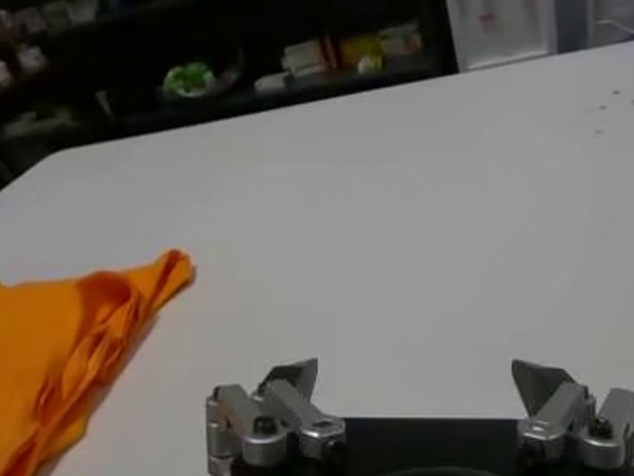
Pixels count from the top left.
* **the spot at <372, 206> depth (from camera):** 43.9 cm
* **the shirt at <14, 374> depth (from camera):** 40.4 cm
* **the spot at <10, 129> depth (from camera):** 262.4 cm
* **the spot at <588, 301> depth (from camera):** 27.6 cm
* **the spot at <61, 360> depth (from camera):** 39.6 cm
* **the spot at <413, 227> depth (from camera):** 39.5 cm
* **depth at the spot at <290, 340>:** 34.3 cm
* **depth to the spot at <113, 403>:** 35.7 cm
